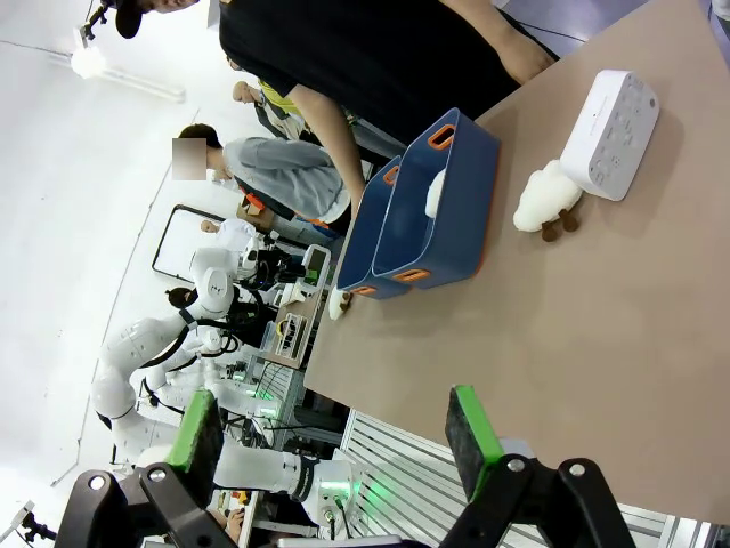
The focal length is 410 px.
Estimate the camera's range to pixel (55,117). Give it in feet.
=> I'd say 12.8 ft.
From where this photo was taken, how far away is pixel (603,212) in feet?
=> Depth: 1.3 ft.
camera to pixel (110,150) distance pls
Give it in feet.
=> It's roughly 14.1 ft from the lens.
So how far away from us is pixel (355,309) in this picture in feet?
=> Somewhere near 3.4 ft.
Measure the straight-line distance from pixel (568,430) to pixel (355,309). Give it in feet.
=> Estimated: 2.4 ft.
